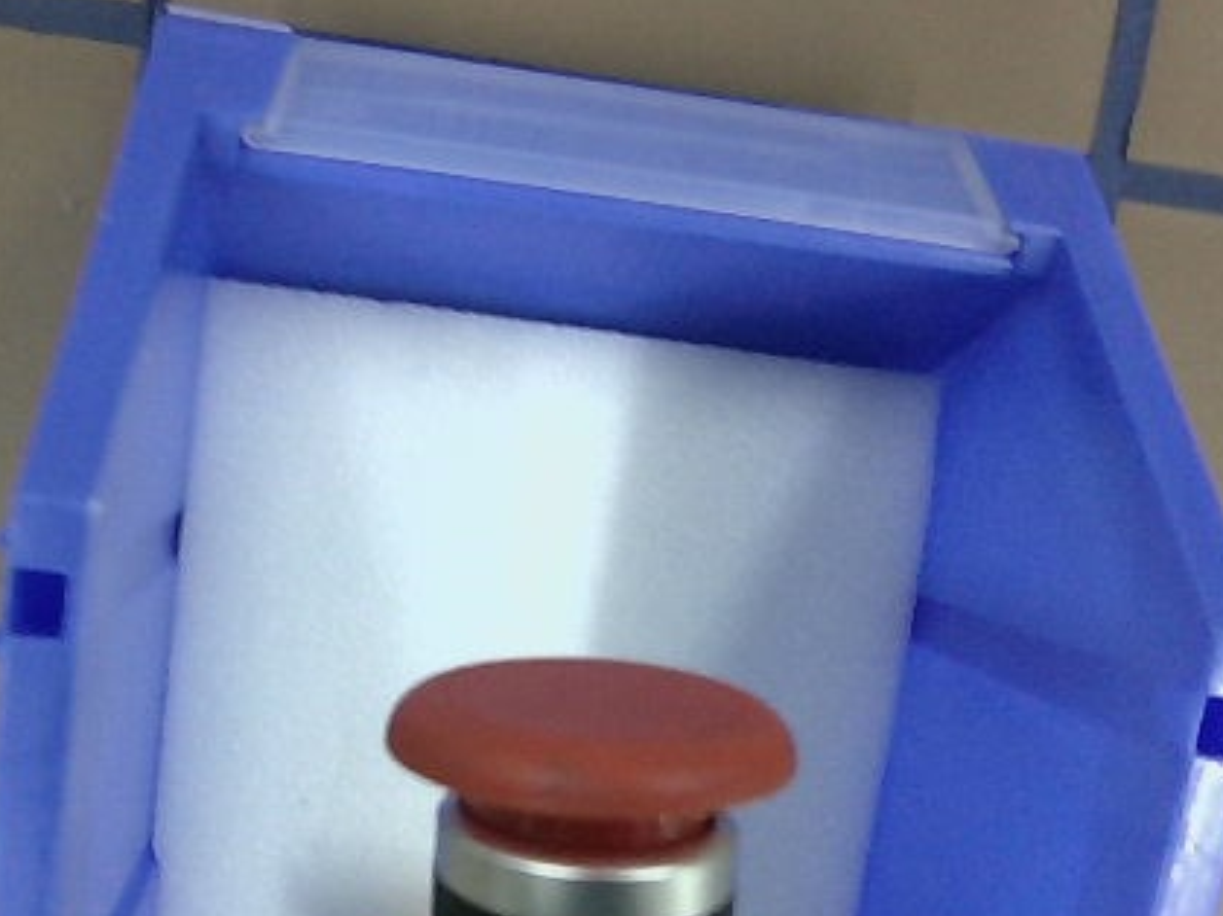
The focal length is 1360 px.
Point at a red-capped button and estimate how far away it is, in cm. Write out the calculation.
Location: (608, 759)
Edge pixels: (401, 759), (795, 759)
Span in pixels = 795 - 401 = 394 px
Physical span ~ 4.0 cm
Depth = focal length * physical span / span in pixels = 1360 * 4.0 / 394 = 13.8 cm
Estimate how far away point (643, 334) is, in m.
0.32
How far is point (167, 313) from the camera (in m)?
0.25
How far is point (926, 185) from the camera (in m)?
0.28
